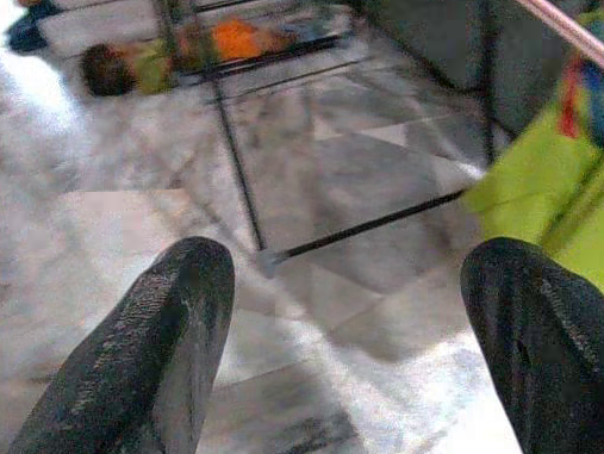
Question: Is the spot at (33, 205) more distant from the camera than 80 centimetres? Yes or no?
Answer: yes

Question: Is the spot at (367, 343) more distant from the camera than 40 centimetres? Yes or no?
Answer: yes

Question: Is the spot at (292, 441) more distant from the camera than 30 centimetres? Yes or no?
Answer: yes

